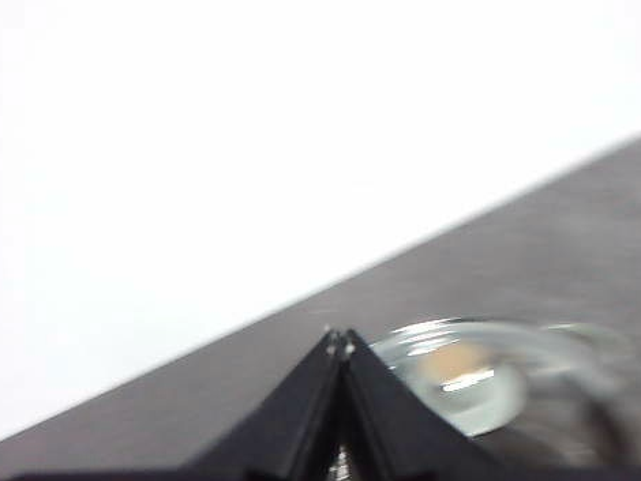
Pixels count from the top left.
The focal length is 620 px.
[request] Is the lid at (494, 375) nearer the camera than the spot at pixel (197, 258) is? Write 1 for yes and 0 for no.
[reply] 1
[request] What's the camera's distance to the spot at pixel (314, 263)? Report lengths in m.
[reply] approx. 0.872m
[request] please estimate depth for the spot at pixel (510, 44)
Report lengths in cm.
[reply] approx. 87.5cm
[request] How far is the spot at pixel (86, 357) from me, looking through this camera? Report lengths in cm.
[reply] approx. 77.0cm
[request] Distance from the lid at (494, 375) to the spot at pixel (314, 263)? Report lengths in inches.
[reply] approx. 19.5in
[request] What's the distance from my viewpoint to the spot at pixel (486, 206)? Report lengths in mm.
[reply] approx. 978mm
